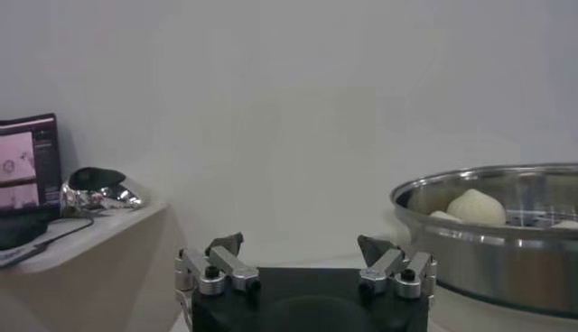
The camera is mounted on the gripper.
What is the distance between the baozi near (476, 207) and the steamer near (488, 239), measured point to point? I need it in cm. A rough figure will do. roughly 19 cm
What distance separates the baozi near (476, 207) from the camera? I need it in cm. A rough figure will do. Approximately 43 cm.
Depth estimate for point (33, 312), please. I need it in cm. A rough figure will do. It's roughly 83 cm from the lens.
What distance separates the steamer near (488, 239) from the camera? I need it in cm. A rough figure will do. Approximately 26 cm.
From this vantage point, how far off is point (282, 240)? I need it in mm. Somewhere near 731 mm.
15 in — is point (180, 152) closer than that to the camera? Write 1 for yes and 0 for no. 0
